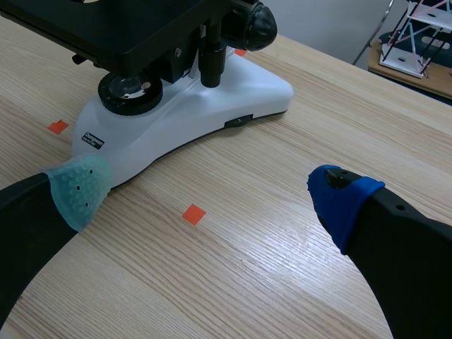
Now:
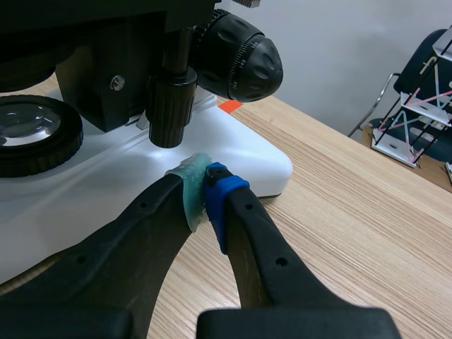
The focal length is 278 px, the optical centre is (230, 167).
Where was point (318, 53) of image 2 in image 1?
out of view
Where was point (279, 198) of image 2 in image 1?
[286, 114]
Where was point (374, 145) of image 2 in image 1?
[382, 61]
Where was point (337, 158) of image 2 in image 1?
[331, 79]
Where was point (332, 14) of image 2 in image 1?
out of view
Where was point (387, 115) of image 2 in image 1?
[396, 28]
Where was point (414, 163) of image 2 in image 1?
[422, 73]
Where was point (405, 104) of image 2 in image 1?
[410, 15]
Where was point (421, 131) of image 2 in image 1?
[431, 39]
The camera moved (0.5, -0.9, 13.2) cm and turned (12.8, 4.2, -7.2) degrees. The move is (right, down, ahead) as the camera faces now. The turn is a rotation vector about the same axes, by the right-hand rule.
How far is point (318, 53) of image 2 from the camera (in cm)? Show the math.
Match in image 1: out of view, so can't triangulate
Estimated depth ≈ 113.9 cm
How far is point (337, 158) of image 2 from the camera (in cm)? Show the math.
Match in image 1: (331, 79)
Lens distortion: small
Corrected for the turn = (331, 79) rotated by (-12.8, -4.2, 7.2) degrees = (311, 156)
Shift in x = 311 − 337 = -26 px
Pixels from centre = 311 − 230 = 81 px
Depth = (focal length × move right − pixels from centre × move ahead) / shift = (278 × 0.5 − 81 × 13.2) / (-26) = (139 − 1069.2) / (-26) = -930.2 / (-26) = 35.8 cm
